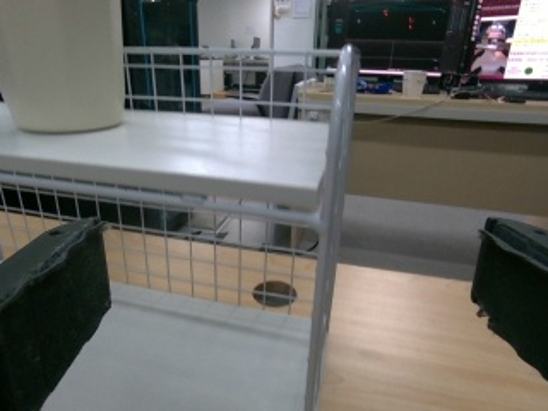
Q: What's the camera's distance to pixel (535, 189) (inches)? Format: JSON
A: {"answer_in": 59.2}
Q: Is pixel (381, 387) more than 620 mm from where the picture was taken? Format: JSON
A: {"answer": false}
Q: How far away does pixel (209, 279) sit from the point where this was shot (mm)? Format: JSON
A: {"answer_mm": 427}
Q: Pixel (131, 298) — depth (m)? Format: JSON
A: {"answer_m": 0.365}
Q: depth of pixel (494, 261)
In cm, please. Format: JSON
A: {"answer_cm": 8.4}
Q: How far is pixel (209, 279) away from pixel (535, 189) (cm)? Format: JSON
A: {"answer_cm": 154.9}
